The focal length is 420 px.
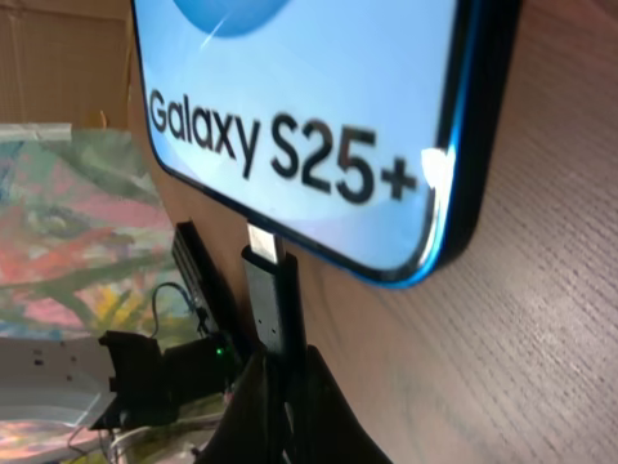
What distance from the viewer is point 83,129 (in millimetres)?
764

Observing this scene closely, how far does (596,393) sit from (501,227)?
8.1cm

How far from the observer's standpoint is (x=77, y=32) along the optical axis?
25.45 inches

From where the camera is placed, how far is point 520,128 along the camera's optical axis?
0.202m

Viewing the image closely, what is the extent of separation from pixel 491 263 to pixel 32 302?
113.0cm

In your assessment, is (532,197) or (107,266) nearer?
(532,197)

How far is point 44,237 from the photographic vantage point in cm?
90.1

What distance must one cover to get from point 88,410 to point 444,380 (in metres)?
0.283

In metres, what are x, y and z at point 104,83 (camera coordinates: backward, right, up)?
(-0.723, -0.370, 0.270)

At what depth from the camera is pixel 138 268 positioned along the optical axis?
1.120 m

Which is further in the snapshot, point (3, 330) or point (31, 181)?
point (3, 330)

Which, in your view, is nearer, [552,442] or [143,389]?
[552,442]

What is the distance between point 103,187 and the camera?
888mm

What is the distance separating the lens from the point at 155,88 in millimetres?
78

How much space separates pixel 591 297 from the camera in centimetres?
18.7

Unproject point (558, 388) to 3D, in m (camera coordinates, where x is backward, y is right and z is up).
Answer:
(-0.205, 0.115, -0.073)

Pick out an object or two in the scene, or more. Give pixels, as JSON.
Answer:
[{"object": "phone", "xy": [301, 116]}]

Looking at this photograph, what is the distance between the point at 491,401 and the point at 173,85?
0.232 meters
